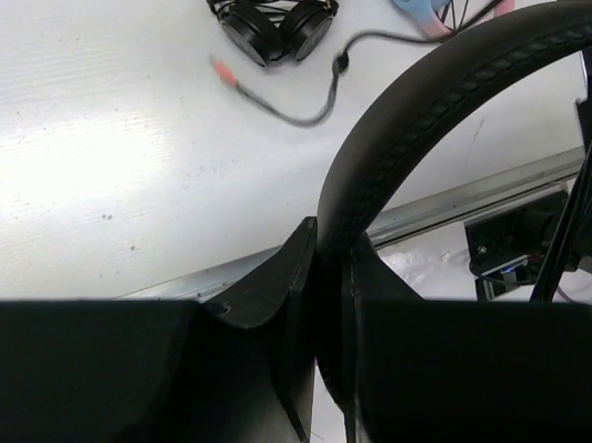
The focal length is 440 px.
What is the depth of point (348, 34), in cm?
54.0
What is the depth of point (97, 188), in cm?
43.7
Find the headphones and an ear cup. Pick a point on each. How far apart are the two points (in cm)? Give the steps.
Headphones: at (268, 31), depth ~ 43.5 cm
Ear cup: at (246, 26), depth ~ 42.8 cm
Offset across the image ~ 2.1 cm
Depth offset = 43.5 - 42.8 = 0.7 cm
Total distance = sqrt(offset across the image**2 + depth offset**2) = sqrt(2.1**2 + 0.7**2) = 2.2 cm
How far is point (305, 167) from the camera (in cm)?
52.2
